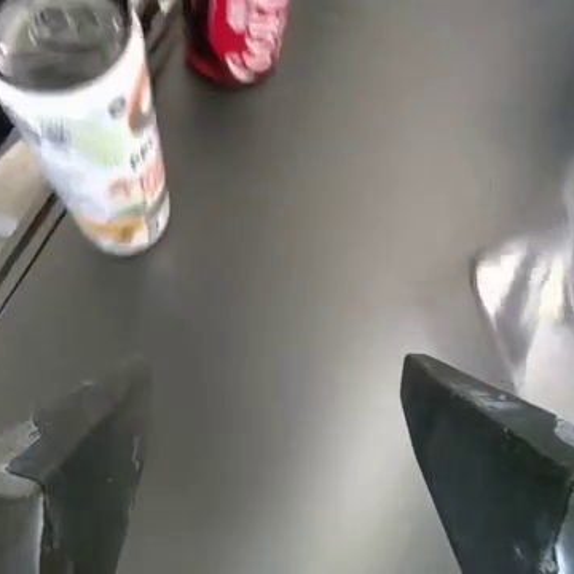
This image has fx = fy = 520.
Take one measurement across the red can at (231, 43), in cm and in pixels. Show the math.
True span ≈ 6.0 cm
Opposite edges: (187, 43), (281, 43)
Apparent span = 281 - 187 = 94 px
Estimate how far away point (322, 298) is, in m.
0.313
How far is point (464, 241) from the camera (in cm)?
32.3
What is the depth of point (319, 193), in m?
0.331
